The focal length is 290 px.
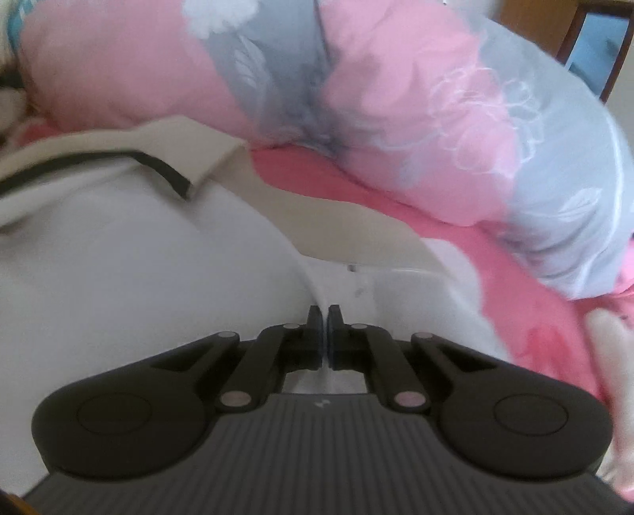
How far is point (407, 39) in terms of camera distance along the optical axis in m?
0.185

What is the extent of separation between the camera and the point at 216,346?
8.3cm

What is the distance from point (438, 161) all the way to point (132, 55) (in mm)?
297

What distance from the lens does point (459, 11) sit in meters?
0.179

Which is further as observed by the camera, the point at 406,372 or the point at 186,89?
the point at 186,89

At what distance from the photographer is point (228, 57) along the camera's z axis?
212 millimetres

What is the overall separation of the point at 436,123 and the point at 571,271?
24.6cm

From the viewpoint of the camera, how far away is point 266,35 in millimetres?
207

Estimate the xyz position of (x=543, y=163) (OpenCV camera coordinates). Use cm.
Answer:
(18.7, -7.3, 19.2)

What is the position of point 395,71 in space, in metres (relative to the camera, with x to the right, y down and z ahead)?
(0.057, -0.141, 0.200)

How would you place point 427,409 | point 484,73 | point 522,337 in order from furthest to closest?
1. point 522,337
2. point 484,73
3. point 427,409

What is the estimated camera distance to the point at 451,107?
0.654 feet

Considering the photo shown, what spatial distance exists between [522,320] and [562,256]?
91mm

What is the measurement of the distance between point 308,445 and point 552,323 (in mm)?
352

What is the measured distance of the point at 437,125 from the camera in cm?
21.2

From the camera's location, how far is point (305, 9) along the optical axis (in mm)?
190

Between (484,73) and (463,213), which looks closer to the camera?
(484,73)

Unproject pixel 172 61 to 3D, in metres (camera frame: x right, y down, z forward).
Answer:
(-0.134, -0.168, 0.200)

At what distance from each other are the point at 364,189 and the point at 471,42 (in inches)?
7.51

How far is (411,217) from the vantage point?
30.3 cm

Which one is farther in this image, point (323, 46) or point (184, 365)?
point (323, 46)

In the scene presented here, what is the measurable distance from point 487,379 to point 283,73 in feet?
0.914

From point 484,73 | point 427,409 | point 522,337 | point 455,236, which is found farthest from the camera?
point 455,236
